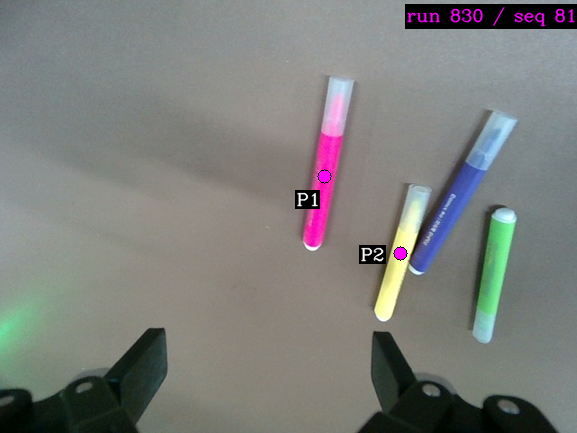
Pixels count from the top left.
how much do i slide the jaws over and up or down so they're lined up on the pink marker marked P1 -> I'd say 34 millimetres right and 86 millimetres up.
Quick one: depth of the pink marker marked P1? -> Somewhere near 250 millimetres.
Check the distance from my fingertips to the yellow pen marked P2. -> It's 151 millimetres.
